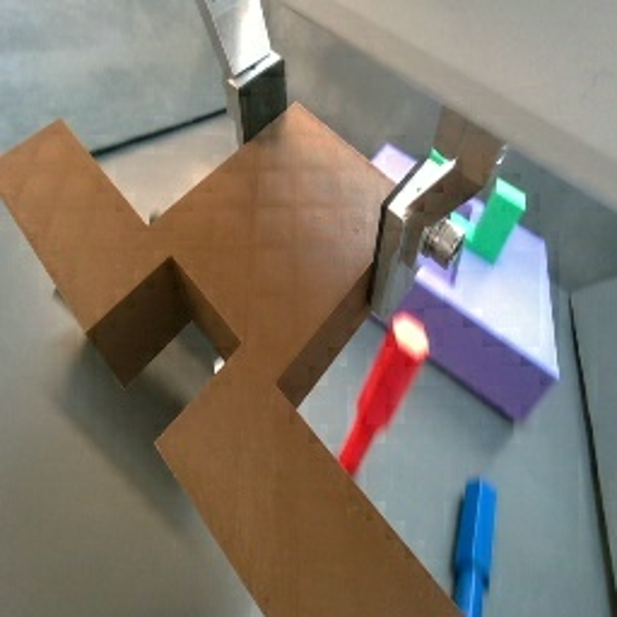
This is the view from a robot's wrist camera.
### Please tell me the depth of the spot at (213,266) as seen from the camera.
around 122 mm

### What's the z-distance of the spot at (107,234) from the camera?
around 127 mm

### Depth estimate for the spot at (256,492), please.
around 94 mm

